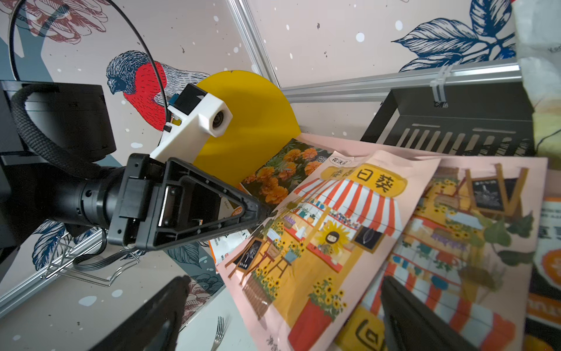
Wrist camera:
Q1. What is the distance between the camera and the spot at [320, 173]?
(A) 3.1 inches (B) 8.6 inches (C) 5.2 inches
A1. B

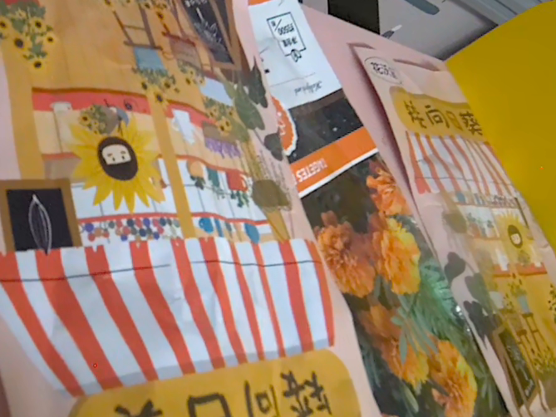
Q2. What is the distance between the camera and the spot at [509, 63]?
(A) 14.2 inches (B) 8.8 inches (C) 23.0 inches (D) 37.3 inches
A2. A

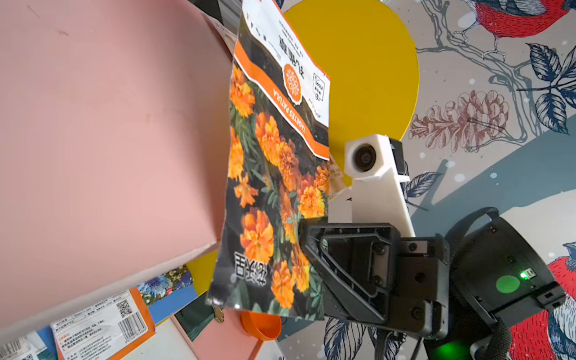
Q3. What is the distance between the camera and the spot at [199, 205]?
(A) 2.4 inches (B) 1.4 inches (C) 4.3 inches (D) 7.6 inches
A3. C

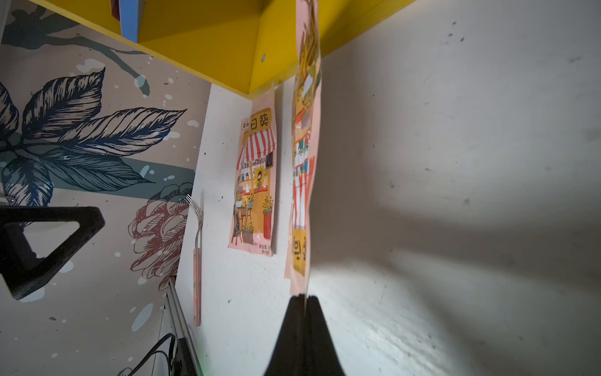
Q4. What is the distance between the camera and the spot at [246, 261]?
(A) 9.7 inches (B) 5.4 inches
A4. A

